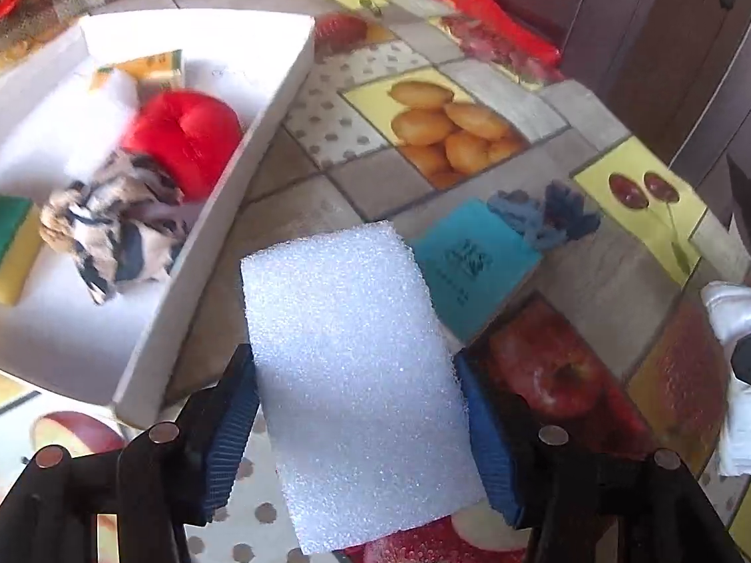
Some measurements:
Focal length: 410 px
Question: What's the actual width across the white foam block?
Answer: 5.1 cm

Question: Tell me which of the small orange pack and the striped cloth is more distant from the lens.
Answer: The small orange pack

Question: The striped cloth at pixel (122, 230) is how far from the white tray at pixel (202, 277)?
Answer: 4.2 cm

